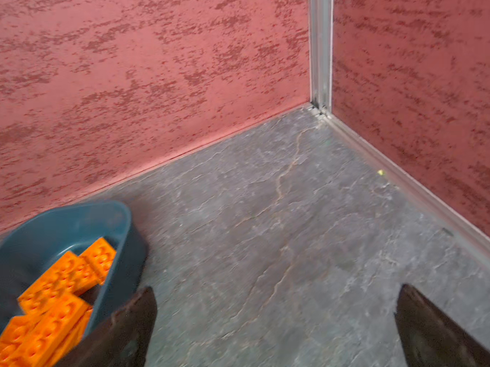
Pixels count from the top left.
Forward distance along the gripper's pointing direction, fingertips to the orange legos at (56, 290)? A rough figure will do. Answer: That'd be 5 inches.
Looking at the image, how far left or right of the fingertips is the orange legos at (56, 290)? A rough figure will do. Answer: 10 inches left, more or less.
Must the end effector translate rightward to align with the teal tub at (131, 252)? Return a boolean. Answer: False
Given the gripper's current pointing direction, how far ahead of the fingertips is the teal tub at (131, 252)? A rough figure will do. Answer: About 6 inches.
